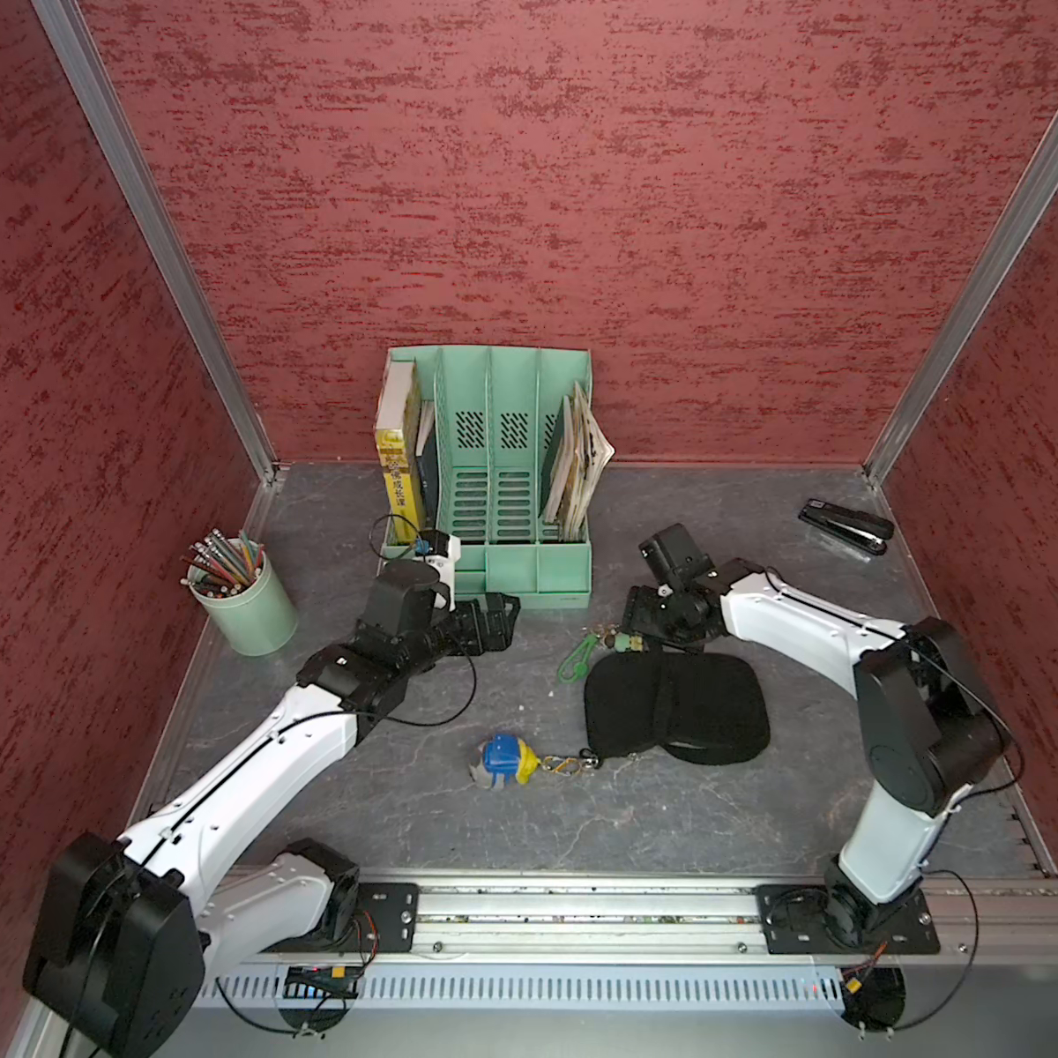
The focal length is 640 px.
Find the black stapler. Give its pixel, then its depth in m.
(874, 532), 1.091 m
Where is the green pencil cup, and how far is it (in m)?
(241, 594), 0.860 m
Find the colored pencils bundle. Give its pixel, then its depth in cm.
(218, 566), 91.0 cm
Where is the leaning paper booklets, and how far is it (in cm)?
(585, 453), 94.9 cm
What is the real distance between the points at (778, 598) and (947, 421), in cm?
67.7
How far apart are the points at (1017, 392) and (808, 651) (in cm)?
62.4
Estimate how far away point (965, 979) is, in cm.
70.8
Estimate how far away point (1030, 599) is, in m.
0.89
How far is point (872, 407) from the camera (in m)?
1.17
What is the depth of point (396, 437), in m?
0.91
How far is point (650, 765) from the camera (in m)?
0.87
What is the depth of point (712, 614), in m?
0.69
